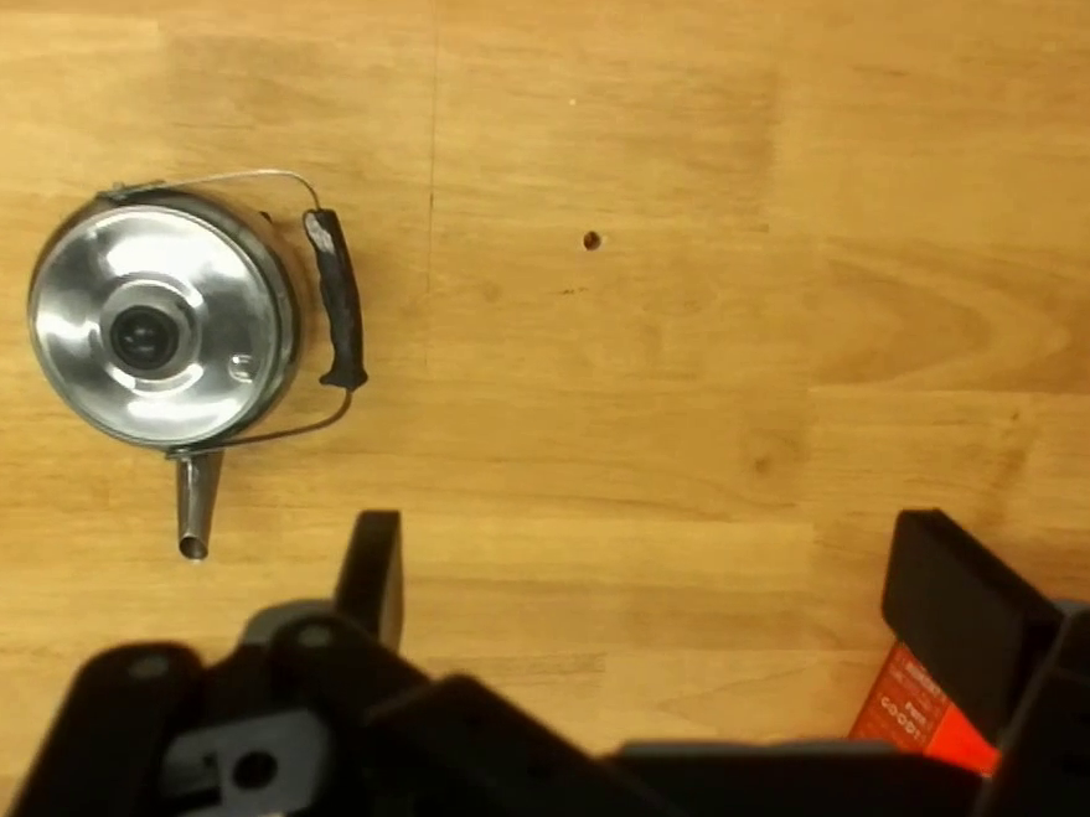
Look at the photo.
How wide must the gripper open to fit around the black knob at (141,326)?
~2.6 centimetres
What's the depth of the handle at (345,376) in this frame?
~38.8 centimetres
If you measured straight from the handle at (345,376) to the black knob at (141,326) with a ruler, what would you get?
~8.4 centimetres
